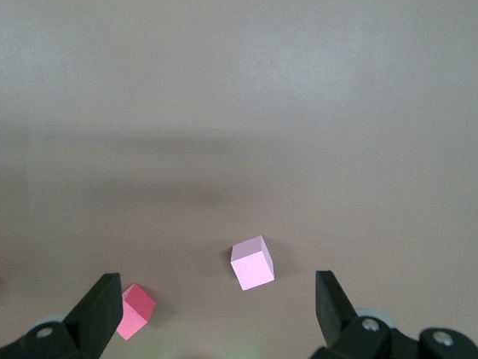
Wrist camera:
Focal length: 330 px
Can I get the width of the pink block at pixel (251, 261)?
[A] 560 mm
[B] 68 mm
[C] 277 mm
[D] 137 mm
[B] 68 mm
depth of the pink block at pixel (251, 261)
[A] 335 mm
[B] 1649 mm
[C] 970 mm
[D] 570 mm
[D] 570 mm
